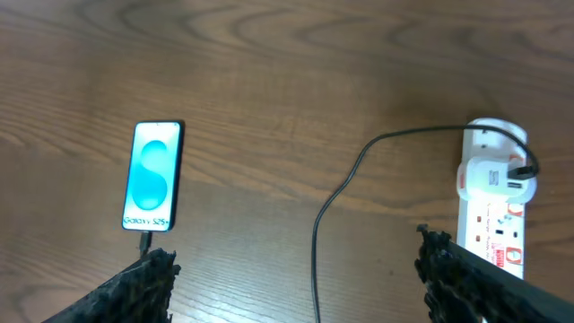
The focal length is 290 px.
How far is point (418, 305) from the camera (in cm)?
34.8
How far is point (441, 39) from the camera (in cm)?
41.1
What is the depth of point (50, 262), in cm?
41.6
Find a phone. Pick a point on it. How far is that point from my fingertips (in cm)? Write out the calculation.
Where the fingertips would meet: at (283, 267), depth: about 9.5 cm
Phone: at (150, 203), depth: about 40.6 cm
Ahead = object depth - fingertip depth = 40.6 - 9.5 = 31.1 cm
Right of the fingertips: about -18.7 cm
Down from the fingertips: about 2.5 cm
Straight-line distance = sqrt(ahead^2 + right^2 + down^2) = sqrt(31.1^2 + (-18.7)^2 + 2.5^2) = 36.4 cm
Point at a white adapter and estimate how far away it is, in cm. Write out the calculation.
Pixel: (495, 196)
Opposite edges: (460, 197), (524, 207)
Size in the image = sqrt((524 - 460)^2 + (207 - 197)^2) = 65 px
Physical size: about 7.5 cm
Depth = focal length * physical size / size in the image = 290 * 7.5 / 65 = 33.5 cm
